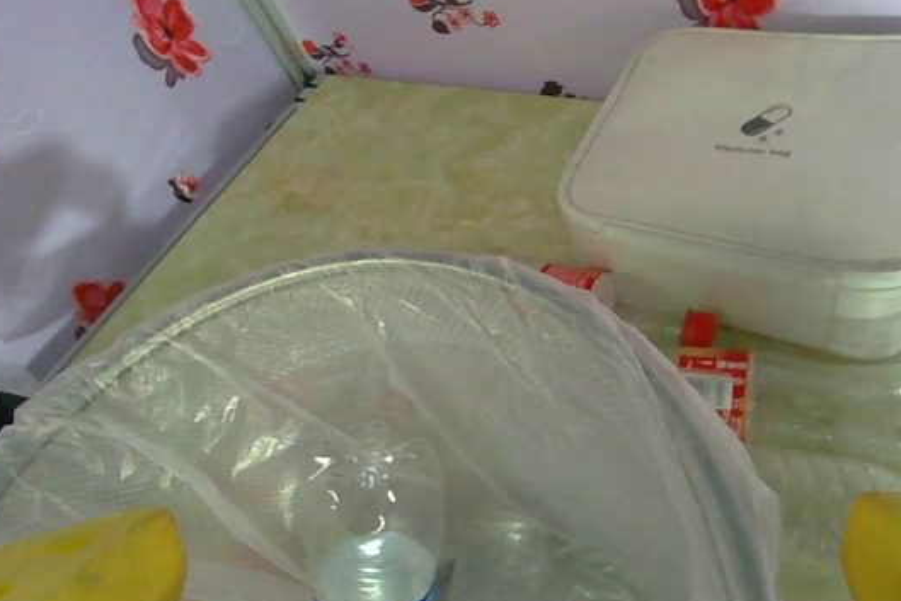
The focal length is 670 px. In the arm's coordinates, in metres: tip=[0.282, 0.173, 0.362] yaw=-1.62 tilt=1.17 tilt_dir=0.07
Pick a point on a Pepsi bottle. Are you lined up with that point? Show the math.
Pepsi bottle: pixel (375, 579)
Going straight down, the gripper lands: below the picture
Error right in the picture ≈ -0.112 m
Error up in the picture ≈ 0.056 m
Picture right, in the arm's axes = (cos(yaw), sin(yaw)) = (cos(-1.62), sin(-1.62)) = (-0.049, -0.999)
Picture up, in the arm's axes = (-sin(yaw), cos(yaw)) = (0.999, -0.049)
Move = error right × picture right + error up × picture up = -0.112 × (-0.049, -0.999) + 0.056 × (0.999, -0.049) = (0.061, 0.109) m
Target = tip + move = (0.282, 0.173) + (0.061, 0.109) = (0.343, 0.282) m
Length of the move = √(0.061² + 0.109²) = 0.125 m
Lined up (within 0.02 m)? 0.125 ≥ 0.02, so no
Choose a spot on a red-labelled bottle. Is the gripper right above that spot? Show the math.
Red-labelled bottle: pixel (837, 406)
Going straight down, the gripper lands: below the picture
Error right in the picture ≈ 0.127 m
Error up in the picture ≈ 0.185 m
Picture right, in the arm's axes = (cos(yaw), sin(yaw)) = (cos(-1.62), sin(-1.62)) = (-0.049, -0.999)
Picture up, in the arm's axes = (-sin(yaw), cos(yaw)) = (0.999, -0.049)
Move = error right × picture right + error up × picture up = 0.127 × (-0.049, -0.999) + 0.185 × (0.999, -0.049) = (0.179, -0.136) m
Target = tip + move = (0.282, 0.173) + (0.179, -0.136) = (0.461, 0.037) m
Length of the move = √(0.179² + (-0.136)²) = 0.225 m
Lined up (within 0.02 m)? 0.225 ≥ 0.02, so no
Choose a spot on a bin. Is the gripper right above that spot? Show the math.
Bin: pixel (460, 273)
Going straight down, the gripper lands: below the picture
Error right in the picture ≈ -0.035 m
Error up in the picture ≈ 0.117 m
Picture right, in the arm's axes = (cos(yaw), sin(yaw)) = (cos(-1.62), sin(-1.62)) = (-0.049, -0.999)
Picture up, in the arm's axes = (-sin(yaw), cos(yaw)) = (0.999, -0.049)
Move = error right × picture right + error up × picture up = -0.035 × (-0.049, -0.999) + 0.117 × (0.999, -0.049) = (0.119, 0.029) m
Target = tip + move = (0.282, 0.173) + (0.119, 0.029) = (0.401, 0.202) m
Length of the move = √(0.119² + 0.029²) = 0.122 m
Lined up (within 0.02 m)? 0.122 ≥ 0.02, so no
